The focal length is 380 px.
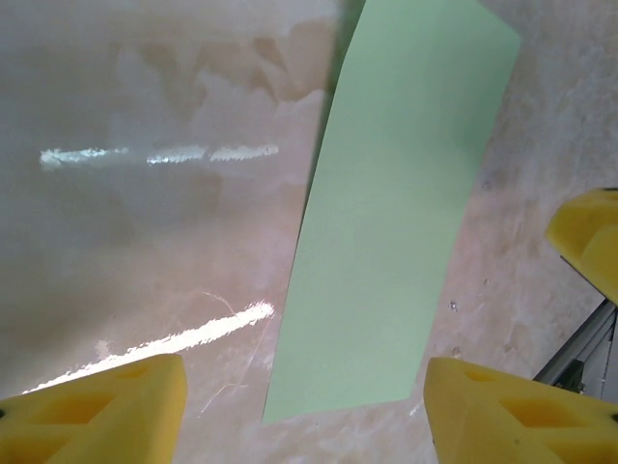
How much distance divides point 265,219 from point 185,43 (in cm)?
6.0

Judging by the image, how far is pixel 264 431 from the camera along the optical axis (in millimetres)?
154

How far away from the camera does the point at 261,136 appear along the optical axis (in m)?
0.13

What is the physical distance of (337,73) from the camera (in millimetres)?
145

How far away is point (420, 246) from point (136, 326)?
14.8 centimetres

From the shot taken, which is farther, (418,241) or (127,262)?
(418,241)

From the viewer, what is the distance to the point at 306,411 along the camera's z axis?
0.555ft

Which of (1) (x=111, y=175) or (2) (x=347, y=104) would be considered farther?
(2) (x=347, y=104)

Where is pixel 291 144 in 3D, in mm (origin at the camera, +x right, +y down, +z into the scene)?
(-4, -33, 137)

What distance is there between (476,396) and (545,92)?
291 millimetres

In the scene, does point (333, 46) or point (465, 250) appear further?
point (465, 250)

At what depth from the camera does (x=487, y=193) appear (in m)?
0.25

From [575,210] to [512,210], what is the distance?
0.15 metres

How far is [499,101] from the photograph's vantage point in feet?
0.77

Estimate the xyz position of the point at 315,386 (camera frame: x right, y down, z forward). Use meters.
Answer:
(0.006, 0.067, 0.169)

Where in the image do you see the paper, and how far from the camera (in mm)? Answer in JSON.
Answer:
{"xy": [396, 213], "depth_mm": 186}

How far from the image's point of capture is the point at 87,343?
0.342 feet

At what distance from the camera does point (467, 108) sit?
21.2 cm
